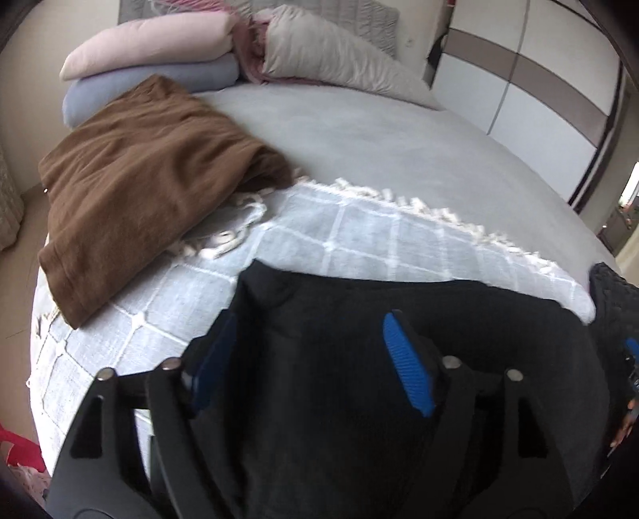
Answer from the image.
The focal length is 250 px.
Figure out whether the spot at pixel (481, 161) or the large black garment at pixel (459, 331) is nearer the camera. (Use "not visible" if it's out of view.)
large black garment at pixel (459, 331)
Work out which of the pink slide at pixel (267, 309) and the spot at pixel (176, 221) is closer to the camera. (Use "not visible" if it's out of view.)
not visible
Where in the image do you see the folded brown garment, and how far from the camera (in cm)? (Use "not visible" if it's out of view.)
(140, 180), 19.7 centimeters
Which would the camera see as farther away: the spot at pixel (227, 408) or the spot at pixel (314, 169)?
spot at pixel (314, 169)
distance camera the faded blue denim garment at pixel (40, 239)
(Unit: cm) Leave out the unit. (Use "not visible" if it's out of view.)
not visible
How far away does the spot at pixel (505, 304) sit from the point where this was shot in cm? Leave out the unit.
18.6
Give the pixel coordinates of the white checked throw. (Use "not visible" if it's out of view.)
(360, 240)
